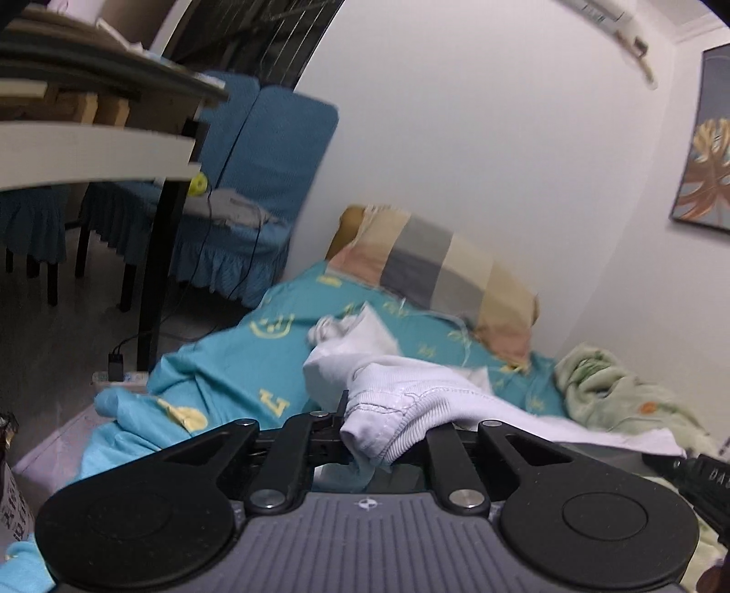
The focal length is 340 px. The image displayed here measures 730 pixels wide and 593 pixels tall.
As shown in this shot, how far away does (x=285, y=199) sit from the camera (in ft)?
4.214

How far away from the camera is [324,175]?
4.260 feet

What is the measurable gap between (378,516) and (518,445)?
51mm

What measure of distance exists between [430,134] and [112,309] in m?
1.399

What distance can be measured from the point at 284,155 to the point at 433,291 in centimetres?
79.2

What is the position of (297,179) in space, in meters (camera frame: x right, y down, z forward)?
(-0.286, -0.555, 1.266)

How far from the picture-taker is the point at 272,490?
62 millimetres

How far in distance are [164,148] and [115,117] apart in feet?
0.427

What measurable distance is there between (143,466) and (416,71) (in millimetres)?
1493

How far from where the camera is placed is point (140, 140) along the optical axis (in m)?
0.422

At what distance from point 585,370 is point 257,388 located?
0.884m

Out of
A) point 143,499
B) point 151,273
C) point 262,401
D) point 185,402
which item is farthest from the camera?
point 151,273

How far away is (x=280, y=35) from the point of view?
116.4 cm

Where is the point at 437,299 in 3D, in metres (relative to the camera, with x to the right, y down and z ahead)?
(0.211, -0.060, 1.045)

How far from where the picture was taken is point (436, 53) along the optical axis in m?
1.069

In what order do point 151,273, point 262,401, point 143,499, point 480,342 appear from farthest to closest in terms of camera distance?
point 480,342 > point 151,273 > point 262,401 > point 143,499

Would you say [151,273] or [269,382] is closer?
[269,382]

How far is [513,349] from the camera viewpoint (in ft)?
3.375

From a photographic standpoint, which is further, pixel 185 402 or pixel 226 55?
pixel 226 55

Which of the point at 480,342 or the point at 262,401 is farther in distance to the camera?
the point at 480,342

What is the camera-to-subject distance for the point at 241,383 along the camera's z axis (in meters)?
0.418

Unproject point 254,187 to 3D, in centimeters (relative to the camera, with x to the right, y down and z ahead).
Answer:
(-45.8, -52.5, 123.9)

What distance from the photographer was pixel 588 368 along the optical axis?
33.39 inches
